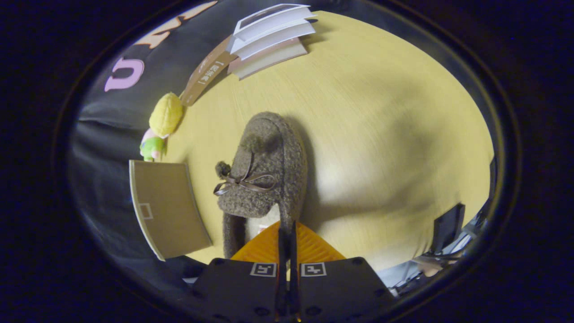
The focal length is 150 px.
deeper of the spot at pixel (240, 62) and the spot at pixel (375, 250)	spot at pixel (240, 62)
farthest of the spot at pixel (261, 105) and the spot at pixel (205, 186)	spot at pixel (205, 186)
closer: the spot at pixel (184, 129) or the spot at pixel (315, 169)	spot at pixel (315, 169)
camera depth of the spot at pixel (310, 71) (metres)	0.21
